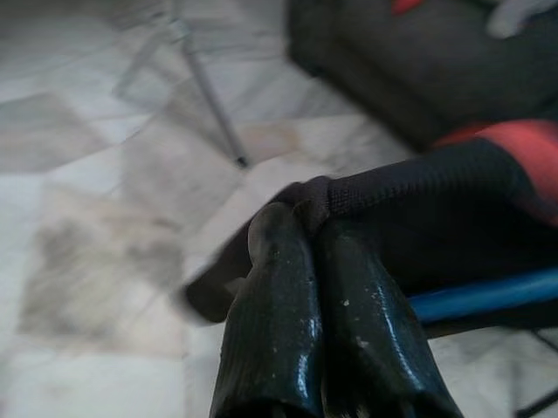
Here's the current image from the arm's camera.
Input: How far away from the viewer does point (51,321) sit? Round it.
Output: 65cm
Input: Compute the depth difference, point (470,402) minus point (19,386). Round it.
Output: 17cm
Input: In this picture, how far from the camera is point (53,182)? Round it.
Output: 81cm
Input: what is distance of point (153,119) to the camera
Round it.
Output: 94cm
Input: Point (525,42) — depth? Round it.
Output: 80cm
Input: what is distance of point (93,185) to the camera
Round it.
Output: 82cm
